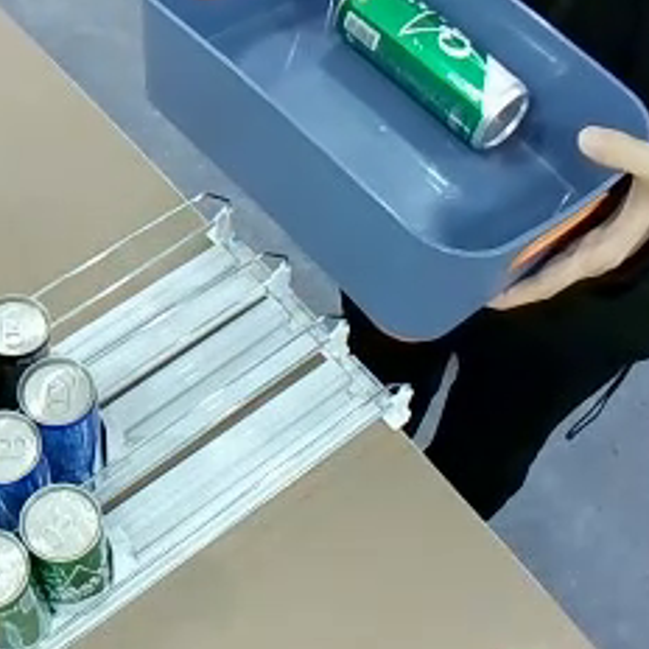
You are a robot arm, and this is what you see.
Prompt: From the camera's view, the space between the dark can near (65, 524) and the green can near (387, 20) lies on which side of the green can near (387, 20), right or left?
Response: left

Prompt: If you packed items into a bag while scanning the picture left to right, would the Pepsi can near (4, 451) go in after the green can near (387, 20)?
Response: no

Prompt: Turn this picture through a half turn: is the dark can near (65, 524) then on the right or left of it?
Response: right

